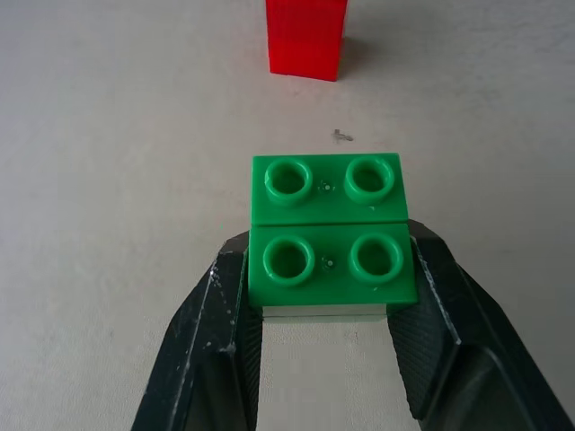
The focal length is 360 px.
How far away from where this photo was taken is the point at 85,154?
0.160m

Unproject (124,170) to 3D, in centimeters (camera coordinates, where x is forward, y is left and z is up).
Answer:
(15.6, 7.2, 2.1)

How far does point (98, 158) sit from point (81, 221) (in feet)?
0.099

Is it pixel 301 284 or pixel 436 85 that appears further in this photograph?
pixel 436 85

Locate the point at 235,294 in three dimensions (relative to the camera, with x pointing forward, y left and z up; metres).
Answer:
(0.066, 0.009, -0.015)

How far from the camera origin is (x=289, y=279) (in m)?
0.069

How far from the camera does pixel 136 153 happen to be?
0.522 ft

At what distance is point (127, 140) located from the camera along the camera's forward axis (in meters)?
0.162

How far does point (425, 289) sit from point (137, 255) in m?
0.114

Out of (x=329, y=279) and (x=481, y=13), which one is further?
(x=481, y=13)

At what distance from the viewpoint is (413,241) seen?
0.252ft

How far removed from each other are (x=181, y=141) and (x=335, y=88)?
0.251 ft

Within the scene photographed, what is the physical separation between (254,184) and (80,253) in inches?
4.09

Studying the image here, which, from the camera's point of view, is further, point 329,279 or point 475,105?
point 475,105

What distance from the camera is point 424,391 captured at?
67 millimetres

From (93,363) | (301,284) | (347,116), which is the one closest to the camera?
(301,284)

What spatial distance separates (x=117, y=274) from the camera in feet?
0.460

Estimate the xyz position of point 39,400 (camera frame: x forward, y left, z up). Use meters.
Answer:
(0.125, 0.088, -0.065)

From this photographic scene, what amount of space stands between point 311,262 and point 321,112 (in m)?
0.111

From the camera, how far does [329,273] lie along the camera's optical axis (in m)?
0.071

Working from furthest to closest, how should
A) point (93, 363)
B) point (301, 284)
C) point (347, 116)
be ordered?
1. point (347, 116)
2. point (93, 363)
3. point (301, 284)

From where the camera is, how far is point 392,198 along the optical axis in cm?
7.5

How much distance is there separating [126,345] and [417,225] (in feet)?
0.365
